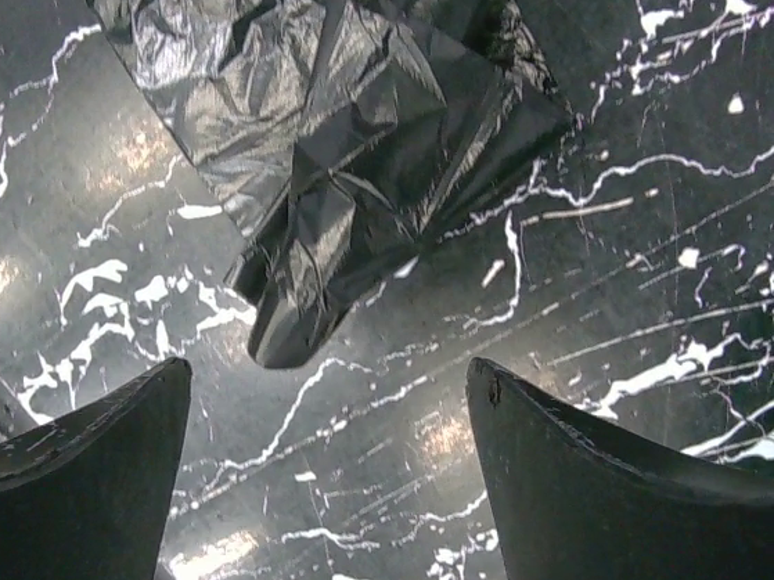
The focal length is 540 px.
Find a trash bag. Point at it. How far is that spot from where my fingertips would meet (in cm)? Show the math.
Where the fingertips would meet: pixel (329, 375), depth ≈ 14.9 cm
Trash bag: pixel (353, 111), depth ≈ 15.7 cm
Forward = object depth - fingertip depth = 15.7 - 14.9 = 0.8 cm
Right of the fingertips ≈ 0.7 cm
Down from the fingertips ≈ -7.6 cm
Distance = sqrt(forward^2 + right^2 + down^2) = sqrt(0.8^2 + 0.7^2 + (-7.6)^2) = 7.7 cm
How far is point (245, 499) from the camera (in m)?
0.24
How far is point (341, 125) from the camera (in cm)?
15.9
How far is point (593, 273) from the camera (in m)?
0.19
